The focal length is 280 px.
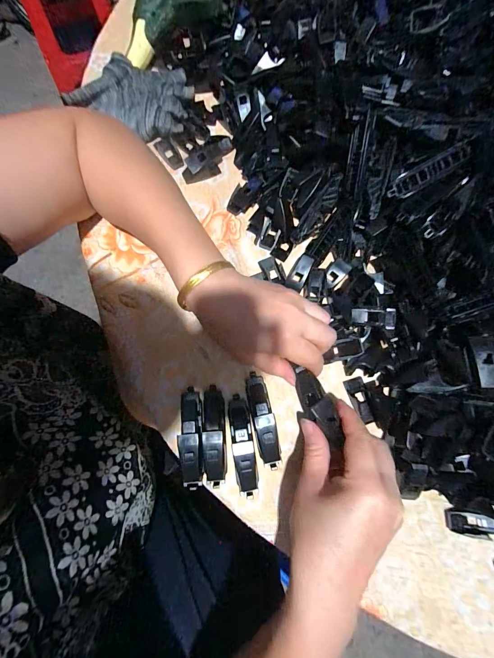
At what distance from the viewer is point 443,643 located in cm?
22.2

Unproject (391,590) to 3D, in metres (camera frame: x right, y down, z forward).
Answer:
(0.118, 0.214, 0.230)

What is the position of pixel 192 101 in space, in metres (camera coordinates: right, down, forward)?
(-0.063, -0.261, 0.323)

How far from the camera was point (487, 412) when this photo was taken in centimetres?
22.9

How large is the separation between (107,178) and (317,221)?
0.646 ft

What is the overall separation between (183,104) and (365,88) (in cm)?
19.2

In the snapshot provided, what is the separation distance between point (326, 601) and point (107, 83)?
49.8 centimetres

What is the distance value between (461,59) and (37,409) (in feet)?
1.588

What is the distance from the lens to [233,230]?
30.6 centimetres

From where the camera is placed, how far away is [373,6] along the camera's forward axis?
0.279m

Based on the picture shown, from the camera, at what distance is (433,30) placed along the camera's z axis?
264mm

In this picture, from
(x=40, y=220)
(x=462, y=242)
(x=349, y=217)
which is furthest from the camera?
(x=349, y=217)

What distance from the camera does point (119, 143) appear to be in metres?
0.253

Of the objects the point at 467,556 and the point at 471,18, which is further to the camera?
the point at 471,18

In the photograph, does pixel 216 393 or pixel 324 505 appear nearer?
pixel 324 505

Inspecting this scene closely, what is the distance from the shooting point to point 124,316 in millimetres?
278

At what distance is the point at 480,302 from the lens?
9.17 inches

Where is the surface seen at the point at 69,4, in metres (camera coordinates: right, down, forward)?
(-0.632, -1.155, 1.002)

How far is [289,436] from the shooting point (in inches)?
10.14

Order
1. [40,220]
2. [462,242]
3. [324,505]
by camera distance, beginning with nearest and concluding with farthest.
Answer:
[324,505], [40,220], [462,242]

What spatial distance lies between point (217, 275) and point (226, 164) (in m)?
0.177

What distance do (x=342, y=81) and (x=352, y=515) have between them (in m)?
0.373
